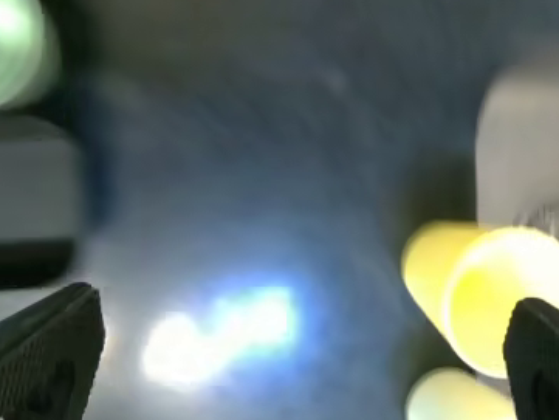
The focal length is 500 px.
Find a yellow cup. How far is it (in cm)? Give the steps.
Pixel: (477, 268)
Endpoints: (436, 325), (545, 235)
Apparent size = √((545 − 436)² + (325 − 235)²) = 141 px
Actual size ≈ 6.9 cm
Distance from the camera = focal length × actual size / apparent size = 500 × 6.9 / 141 = 24.5 cm
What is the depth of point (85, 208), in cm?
28.8
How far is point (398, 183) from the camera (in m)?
0.320
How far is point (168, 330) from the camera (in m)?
0.299
